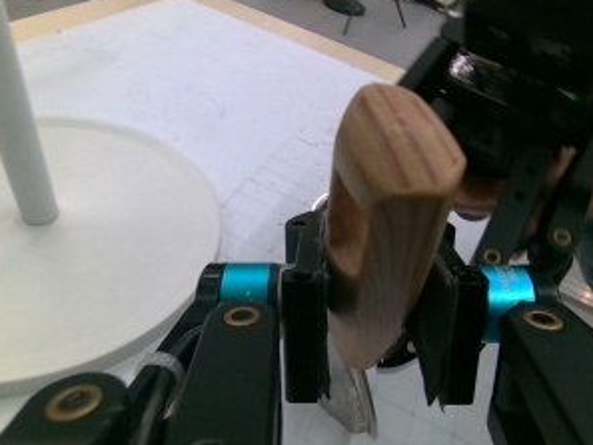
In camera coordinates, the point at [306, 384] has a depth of 0.081 m.
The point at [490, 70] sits 0.142 m from the camera.
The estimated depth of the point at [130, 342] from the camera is 0.220 m.
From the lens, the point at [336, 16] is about 2.433 m away.
